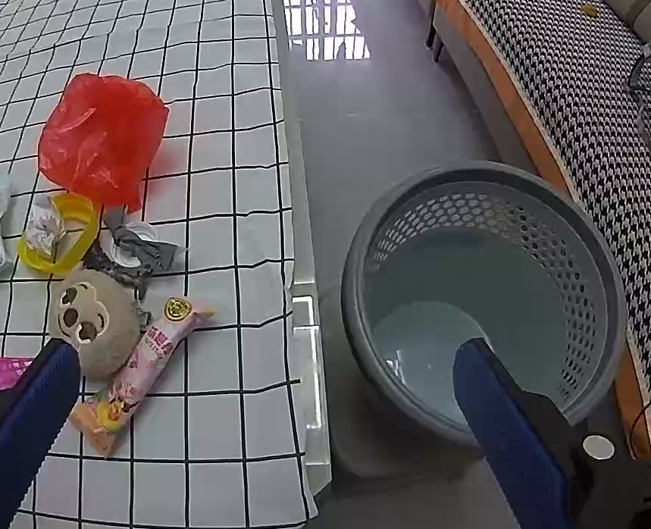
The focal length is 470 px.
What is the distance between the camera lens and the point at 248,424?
29.3 cm

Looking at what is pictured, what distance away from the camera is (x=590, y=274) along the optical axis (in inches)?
16.11

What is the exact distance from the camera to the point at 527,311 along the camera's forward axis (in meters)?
0.521

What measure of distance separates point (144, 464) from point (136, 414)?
36mm

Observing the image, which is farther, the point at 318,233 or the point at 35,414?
the point at 318,233

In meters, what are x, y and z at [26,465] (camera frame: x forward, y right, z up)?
(0.076, -0.061, -0.044)

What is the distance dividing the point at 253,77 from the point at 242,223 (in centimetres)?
17.3

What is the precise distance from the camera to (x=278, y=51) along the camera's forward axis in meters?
0.464

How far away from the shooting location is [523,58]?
36.47 inches

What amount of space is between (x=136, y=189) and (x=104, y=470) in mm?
221

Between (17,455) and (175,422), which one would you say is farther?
(175,422)

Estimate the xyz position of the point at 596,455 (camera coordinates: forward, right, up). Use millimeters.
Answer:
(71, 51, -36)

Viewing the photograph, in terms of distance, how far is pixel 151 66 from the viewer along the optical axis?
0.449 meters

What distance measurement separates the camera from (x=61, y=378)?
0.309 ft

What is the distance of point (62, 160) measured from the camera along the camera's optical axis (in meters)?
0.316

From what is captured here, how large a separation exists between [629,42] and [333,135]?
3.165ft

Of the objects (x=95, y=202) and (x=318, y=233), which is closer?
(x=95, y=202)

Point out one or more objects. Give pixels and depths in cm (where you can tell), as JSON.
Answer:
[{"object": "pink snack packet", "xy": [144, 377], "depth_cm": 28.1}, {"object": "grey mesh basket", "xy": [485, 301]}]
